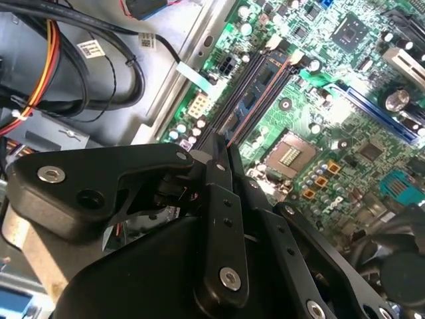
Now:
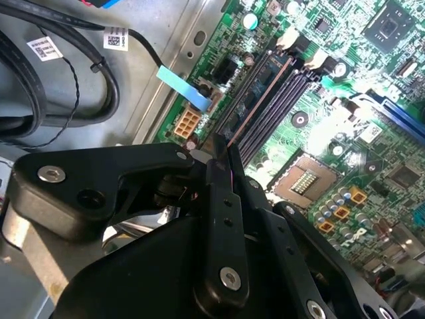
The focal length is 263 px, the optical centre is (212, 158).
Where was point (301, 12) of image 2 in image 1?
[284, 22]
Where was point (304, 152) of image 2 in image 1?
[289, 131]
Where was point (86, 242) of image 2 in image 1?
on the gripper
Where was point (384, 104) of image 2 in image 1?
[349, 91]
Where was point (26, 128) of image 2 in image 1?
[75, 110]
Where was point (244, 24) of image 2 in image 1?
[241, 31]
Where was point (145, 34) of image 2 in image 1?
[166, 37]
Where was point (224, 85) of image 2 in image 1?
[227, 77]
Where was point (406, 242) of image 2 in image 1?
[374, 208]
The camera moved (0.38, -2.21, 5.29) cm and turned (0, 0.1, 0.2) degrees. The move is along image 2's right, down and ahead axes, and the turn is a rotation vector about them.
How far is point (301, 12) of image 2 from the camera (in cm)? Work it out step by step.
Same point in image 1: (284, 22)
Lens distortion: small
Without the rotation = (284, 22) rotated by (0, -0.1, -0.2) degrees = (283, 22)
Parallax in x = 283 - 301 = -18 px
Pixels from centre = 283 - 212 = 71 px
Depth = (focal length * move right - pixels from centre * move ahead) / parallax = (263 * 0.38 - 71 * 5.29) / (-18) = (99.94 - 375.59) / (-18) = -275.65 / (-18) = 15.3 cm
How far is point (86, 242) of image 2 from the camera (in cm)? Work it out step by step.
Same point in image 1: it moves with the camera, so can't triangulate
Depth ≈ 6.7 cm
